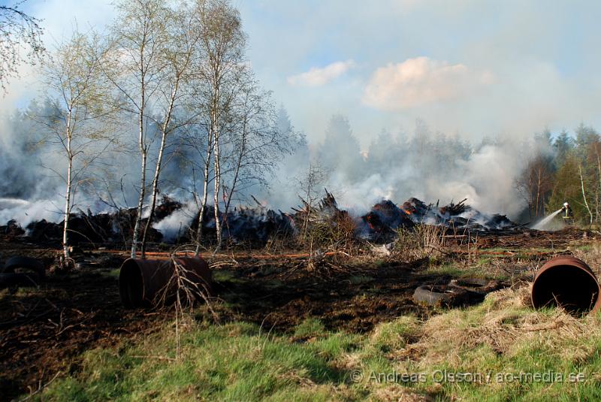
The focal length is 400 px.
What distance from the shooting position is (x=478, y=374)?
4031 millimetres

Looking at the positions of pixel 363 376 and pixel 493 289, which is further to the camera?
pixel 493 289

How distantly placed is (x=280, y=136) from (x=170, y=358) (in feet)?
42.6

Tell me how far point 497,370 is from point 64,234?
1084cm

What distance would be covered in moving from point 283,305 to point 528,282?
4.68 m

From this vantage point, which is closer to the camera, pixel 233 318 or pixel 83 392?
pixel 83 392

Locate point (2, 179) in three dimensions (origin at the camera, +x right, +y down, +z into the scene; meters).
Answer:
(-18.05, -1.32, 24.42)

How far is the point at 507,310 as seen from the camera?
597 centimetres

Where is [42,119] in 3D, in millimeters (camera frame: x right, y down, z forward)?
(-8108, -2549, 12664)

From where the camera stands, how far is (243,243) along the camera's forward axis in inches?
700

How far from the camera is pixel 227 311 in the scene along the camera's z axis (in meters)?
6.52

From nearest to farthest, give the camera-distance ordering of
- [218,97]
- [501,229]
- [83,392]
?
[83,392], [218,97], [501,229]

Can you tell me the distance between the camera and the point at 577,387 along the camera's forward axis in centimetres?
357

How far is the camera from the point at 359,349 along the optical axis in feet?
16.8

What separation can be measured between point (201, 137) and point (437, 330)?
12044mm

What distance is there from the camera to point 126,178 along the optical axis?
1080 inches

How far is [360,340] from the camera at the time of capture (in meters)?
5.48

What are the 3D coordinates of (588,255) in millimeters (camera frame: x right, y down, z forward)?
(7757, 1477, 10852)

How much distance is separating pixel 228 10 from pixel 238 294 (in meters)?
12.2

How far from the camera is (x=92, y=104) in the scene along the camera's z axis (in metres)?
11.6

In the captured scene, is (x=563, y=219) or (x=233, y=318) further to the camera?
(x=563, y=219)

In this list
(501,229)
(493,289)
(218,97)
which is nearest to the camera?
(493,289)

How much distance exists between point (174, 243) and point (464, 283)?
13.2m
